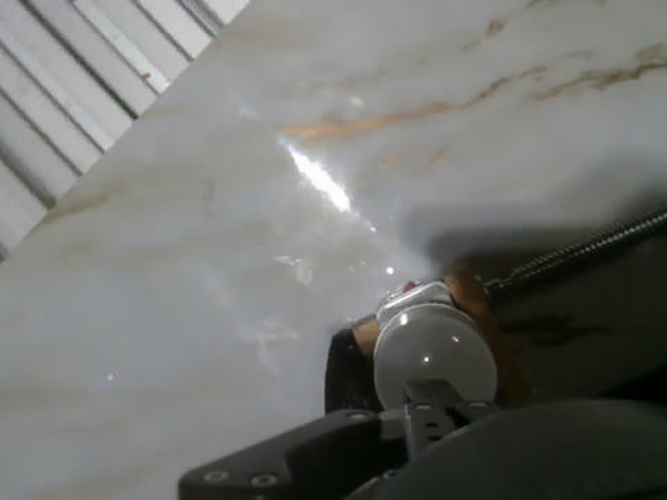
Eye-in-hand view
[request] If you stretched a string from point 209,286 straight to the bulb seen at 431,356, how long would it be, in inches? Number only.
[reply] 6.4
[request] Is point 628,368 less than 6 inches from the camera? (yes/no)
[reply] no
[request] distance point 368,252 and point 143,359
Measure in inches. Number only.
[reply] 5.8
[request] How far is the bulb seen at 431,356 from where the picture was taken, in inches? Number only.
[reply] 9.8
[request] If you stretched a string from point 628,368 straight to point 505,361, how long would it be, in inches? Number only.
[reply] 3.0
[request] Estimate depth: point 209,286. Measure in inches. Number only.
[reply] 14.3
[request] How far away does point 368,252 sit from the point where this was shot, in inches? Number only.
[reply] 14.1
